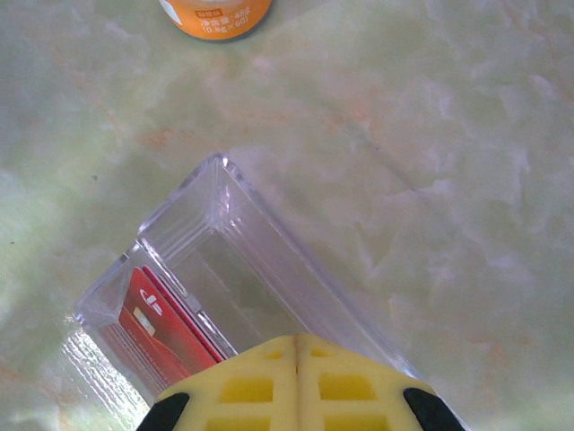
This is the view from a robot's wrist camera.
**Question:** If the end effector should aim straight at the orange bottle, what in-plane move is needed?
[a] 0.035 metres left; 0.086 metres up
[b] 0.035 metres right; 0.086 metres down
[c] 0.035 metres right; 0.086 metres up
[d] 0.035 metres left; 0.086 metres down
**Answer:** [a]

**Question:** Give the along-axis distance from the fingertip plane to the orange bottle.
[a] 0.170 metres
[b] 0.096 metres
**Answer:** [b]

